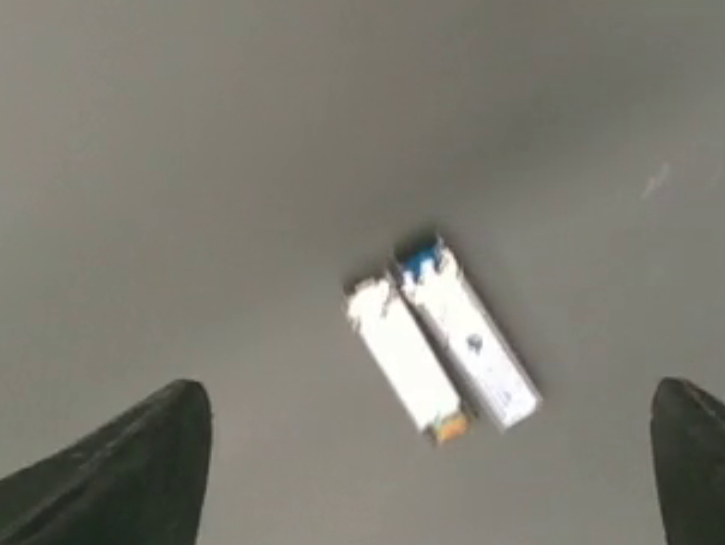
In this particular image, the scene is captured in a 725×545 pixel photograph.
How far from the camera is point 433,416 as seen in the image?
10.37 inches

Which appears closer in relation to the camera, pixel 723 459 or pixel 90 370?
pixel 723 459

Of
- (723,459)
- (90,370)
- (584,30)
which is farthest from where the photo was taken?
(90,370)

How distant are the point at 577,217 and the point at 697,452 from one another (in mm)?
135

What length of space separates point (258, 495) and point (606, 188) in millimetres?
133

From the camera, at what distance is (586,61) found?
0.235 meters

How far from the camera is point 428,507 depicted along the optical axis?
0.917ft

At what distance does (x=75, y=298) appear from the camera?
25.8cm

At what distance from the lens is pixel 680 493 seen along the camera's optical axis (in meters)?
0.128

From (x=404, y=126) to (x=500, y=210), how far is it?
34mm

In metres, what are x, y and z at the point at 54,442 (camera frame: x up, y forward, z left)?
(-0.048, 0.273, 0.086)

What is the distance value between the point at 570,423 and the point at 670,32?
0.113m

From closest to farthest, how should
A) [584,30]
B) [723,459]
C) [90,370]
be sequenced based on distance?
1. [723,459]
2. [584,30]
3. [90,370]

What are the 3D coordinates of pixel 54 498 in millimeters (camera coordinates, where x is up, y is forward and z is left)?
(-23, 98, 31)

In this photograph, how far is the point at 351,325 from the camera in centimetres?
26.0

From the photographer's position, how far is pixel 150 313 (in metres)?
0.259

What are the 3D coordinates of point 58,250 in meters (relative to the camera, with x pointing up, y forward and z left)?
(0.006, 0.253, 0.079)

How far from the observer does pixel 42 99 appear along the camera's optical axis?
9.45 inches

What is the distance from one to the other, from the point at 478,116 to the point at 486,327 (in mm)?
56

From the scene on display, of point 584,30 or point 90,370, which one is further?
point 90,370

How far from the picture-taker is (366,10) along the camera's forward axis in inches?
9.11

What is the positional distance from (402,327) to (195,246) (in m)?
0.058

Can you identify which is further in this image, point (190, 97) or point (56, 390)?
point (56, 390)
